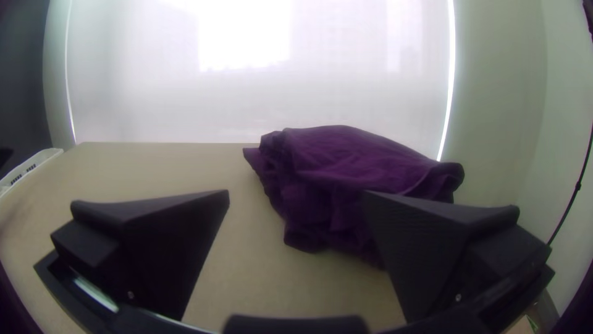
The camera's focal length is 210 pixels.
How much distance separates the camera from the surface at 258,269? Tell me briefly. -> Maybe 19.9 centimetres.
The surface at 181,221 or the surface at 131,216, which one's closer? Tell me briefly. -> the surface at 131,216
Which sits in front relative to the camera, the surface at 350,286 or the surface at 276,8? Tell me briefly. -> Going with the surface at 350,286.
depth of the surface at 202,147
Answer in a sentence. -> I'd estimate 53.8 centimetres.
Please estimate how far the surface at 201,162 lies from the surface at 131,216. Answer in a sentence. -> My estimate is 44.5 centimetres.
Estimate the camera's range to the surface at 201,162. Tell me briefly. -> About 45.2 centimetres from the camera.
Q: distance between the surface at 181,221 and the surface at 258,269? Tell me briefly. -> Just about 17.6 centimetres.
